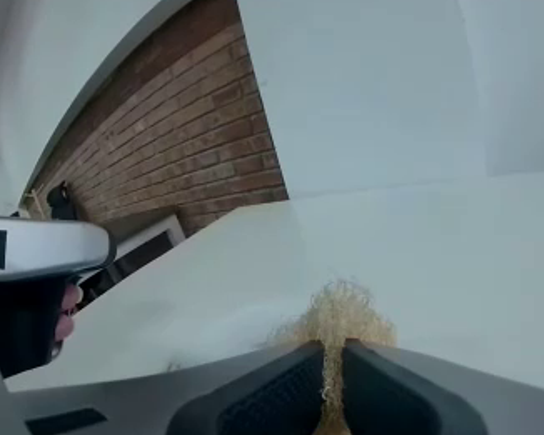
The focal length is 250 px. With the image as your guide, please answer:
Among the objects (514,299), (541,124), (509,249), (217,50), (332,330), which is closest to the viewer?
(332,330)

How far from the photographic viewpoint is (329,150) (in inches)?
18.54

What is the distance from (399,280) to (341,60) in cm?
38.7

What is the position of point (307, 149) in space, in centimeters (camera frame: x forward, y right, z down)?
(49.6, 6.9, -13.8)

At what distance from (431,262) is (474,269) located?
0.042 meters

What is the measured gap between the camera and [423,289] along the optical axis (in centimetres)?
18.1

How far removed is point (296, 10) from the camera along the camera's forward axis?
396mm

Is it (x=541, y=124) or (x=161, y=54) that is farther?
(x=161, y=54)

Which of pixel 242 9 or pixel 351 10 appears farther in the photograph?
pixel 242 9

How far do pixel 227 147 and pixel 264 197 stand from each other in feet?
0.695

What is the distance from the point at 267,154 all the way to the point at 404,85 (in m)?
0.489

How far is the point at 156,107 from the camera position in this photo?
0.977 meters

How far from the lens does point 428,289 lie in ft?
0.585

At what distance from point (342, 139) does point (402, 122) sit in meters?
0.116

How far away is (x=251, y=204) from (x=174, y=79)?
1.789ft

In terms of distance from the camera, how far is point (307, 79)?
1.440 feet

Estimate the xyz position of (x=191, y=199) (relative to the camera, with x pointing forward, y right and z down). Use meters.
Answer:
(1.070, -0.339, -0.075)

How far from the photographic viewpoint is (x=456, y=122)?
323mm

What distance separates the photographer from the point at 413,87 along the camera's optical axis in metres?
0.343

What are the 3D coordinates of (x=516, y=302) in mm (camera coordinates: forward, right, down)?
(123, 172, 65)

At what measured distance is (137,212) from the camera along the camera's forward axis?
1.368 meters

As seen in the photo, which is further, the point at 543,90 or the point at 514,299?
the point at 543,90

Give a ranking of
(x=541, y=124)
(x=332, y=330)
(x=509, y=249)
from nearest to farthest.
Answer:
(x=332, y=330) → (x=509, y=249) → (x=541, y=124)
